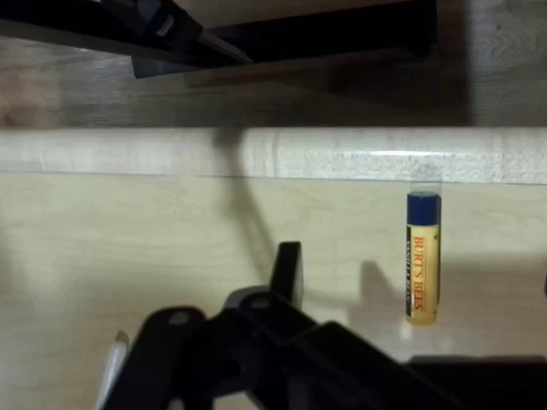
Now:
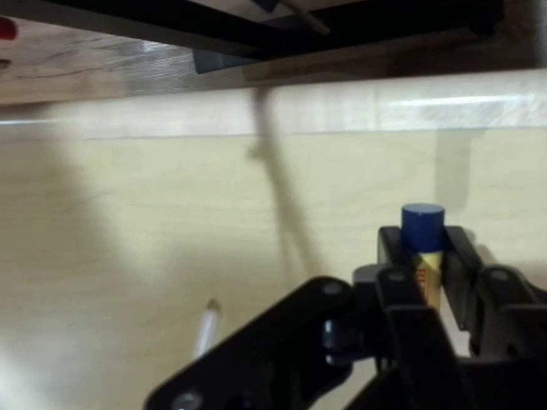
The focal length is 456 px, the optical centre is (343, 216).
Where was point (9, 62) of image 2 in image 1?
out of view
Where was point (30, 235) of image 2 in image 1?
out of view
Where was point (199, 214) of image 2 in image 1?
[106, 248]
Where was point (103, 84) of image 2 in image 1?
[35, 83]
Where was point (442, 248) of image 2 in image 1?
moved
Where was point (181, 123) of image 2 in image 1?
[86, 161]
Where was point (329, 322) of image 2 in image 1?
on the gripper
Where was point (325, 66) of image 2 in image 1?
[267, 76]
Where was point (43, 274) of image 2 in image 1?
out of view
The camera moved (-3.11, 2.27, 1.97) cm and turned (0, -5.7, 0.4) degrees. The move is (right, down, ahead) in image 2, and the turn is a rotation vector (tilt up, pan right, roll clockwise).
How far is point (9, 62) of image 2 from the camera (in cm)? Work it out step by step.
In image 1: out of view, so can't triangulate
Estimated depth ≈ 140.2 cm
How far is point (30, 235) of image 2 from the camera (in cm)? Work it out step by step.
In image 1: out of view, so can't triangulate
Estimated depth ≈ 32.9 cm
